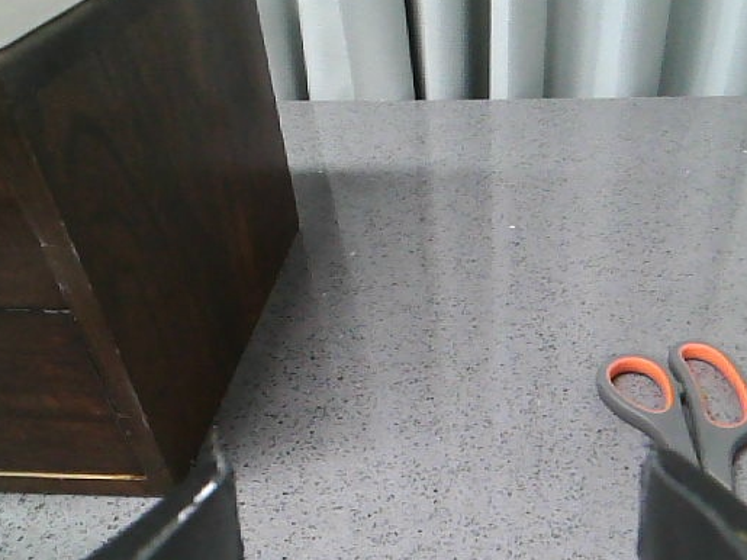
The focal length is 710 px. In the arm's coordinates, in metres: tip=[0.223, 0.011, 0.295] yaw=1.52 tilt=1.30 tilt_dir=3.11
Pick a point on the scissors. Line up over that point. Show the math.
Scissors: at (681, 425)
Where the gripper would land: below the picture
Error right in the picture ≈ 0.108 m
Error up in the picture ≈ 0.171 m
Picture right, in the arm's axes = (cos(yaw), sin(yaw)) = (cos(1.52), sin(1.52)) = (0.051, 0.999)
Picture up, in the arm's axes = (-sin(yaw), cos(yaw)) = (-0.999, 0.051)
Move = error right * picture right + error up * picture up = 0.108 * (0.051, 0.999) + 0.171 * (-0.999, 0.051) = (-0.165, 0.117) m
Goal = tip + move = (0.223, 0.011) + (-0.165, 0.117) = (0.058, 0.128) m
Length of the move = sqrt((-0.165)^2 + 0.117^2) = 0.202 m
Lined up already (within 0.02 m)? 0.202 >= 0.02, so no
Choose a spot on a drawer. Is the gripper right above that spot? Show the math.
Drawer: at (42, 415)
Where the gripper would land: below the picture
Error right in the picture ≈ -0.179 m
Error up in the picture ≈ 0.153 m
Picture right, in the arm's axes = (cos(yaw), sin(yaw)) = (cos(1.52), sin(1.52)) = (0.051, 0.999)
Picture up, in the arm's axes = (-sin(yaw), cos(yaw)) = (-0.999, 0.051)
Move = error right * picture right + error up * picture up = -0.179 * (0.051, 0.999) + 0.153 * (-0.999, 0.051) = (-0.162, -0.171) m
Goal = tip + move = (0.223, 0.011) + (-0.162, -0.171) = (0.061, -0.160) m
Length of the move = sqrt((-0.162)^2 + (-0.171)^2) = 0.236 m
Lined up (within 0.02 m)? 0.236 >= 0.02, so no
